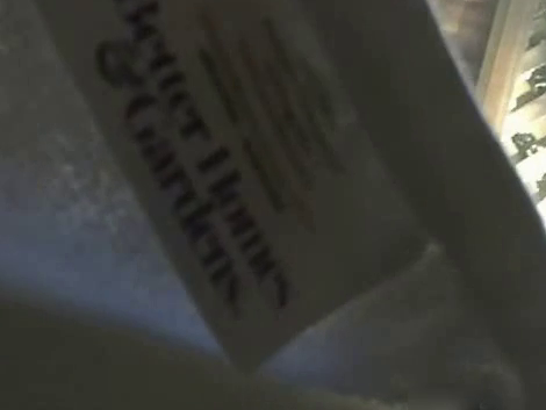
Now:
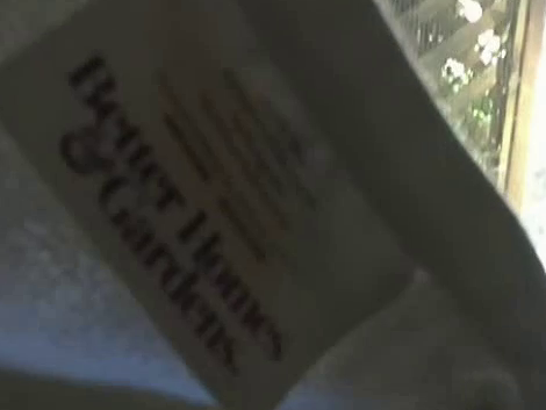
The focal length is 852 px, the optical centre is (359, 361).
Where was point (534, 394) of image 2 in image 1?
on the gripper
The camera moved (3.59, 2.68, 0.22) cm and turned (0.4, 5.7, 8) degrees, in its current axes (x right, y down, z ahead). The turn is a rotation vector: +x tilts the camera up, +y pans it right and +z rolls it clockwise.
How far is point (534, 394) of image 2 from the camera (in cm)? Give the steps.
Match in image 1: it moves with the camera, so can't triangulate
Estimated depth ≈ 16.0 cm
